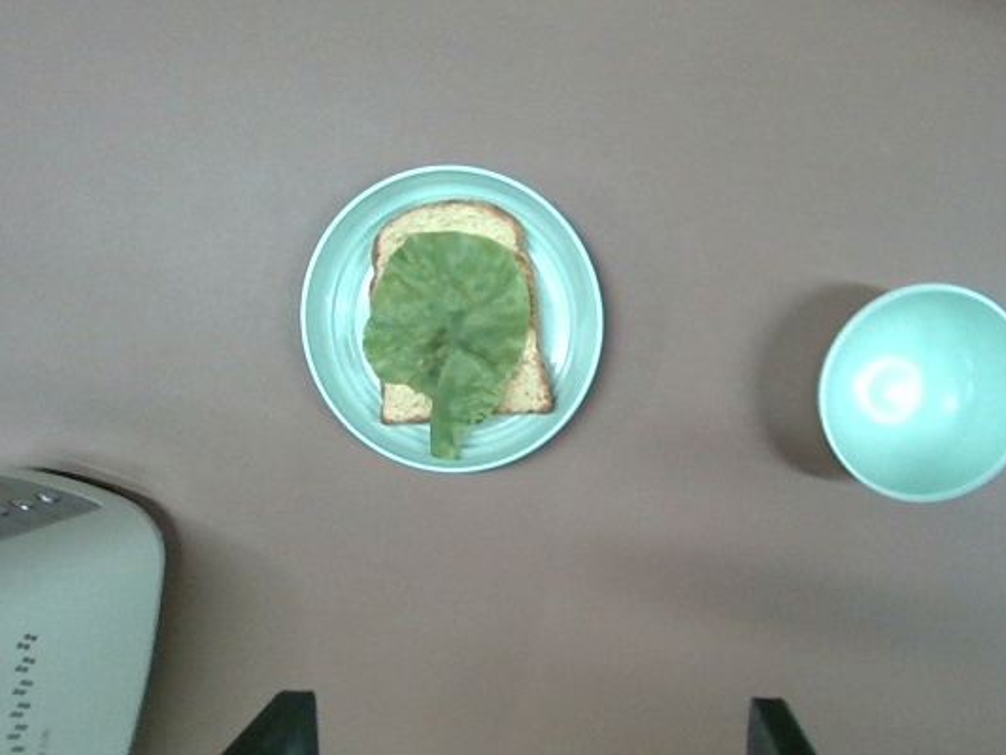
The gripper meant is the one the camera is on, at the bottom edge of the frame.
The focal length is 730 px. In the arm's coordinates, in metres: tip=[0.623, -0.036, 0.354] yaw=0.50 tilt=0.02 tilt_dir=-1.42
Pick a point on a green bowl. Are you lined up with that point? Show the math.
Green bowl: at (927, 376)
Spot straight below the gripper: (569, 495)
Gap right in the image ≈ 0.244 m
Gap up in the image ≈ 0.080 m
Image right, in the arm's axes = (cos(yaw), sin(yaw)) = (cos(0.50), sin(0.50)) = (0.878, 0.479)
Image up, in the arm's axes = (-sin(yaw), cos(yaw)) = (-0.479, 0.878)
Move = gap right * image right + gap up * image up = 0.244 * (0.878, 0.479) + 0.080 * (-0.479, 0.878) = (0.176, 0.187) m
New position = tip + move = (0.623, -0.036) + (0.176, 0.187) = (0.799, 0.151) m
Length of the move = sqrt(0.176^2 + 0.187^2) = 0.257 m
Lined up (within 0.02 m)? 0.257 >= 0.02, so no
